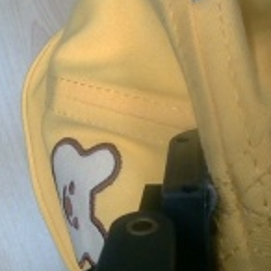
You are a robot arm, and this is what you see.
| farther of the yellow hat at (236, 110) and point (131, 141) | Point (131, 141) |
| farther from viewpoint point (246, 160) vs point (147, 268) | Point (246, 160) |
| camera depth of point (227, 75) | 8 cm |
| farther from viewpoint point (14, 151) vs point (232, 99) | Point (14, 151) |
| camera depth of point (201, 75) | 8 cm |
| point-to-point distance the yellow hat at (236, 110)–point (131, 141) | 5 cm |
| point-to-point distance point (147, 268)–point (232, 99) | 4 cm |
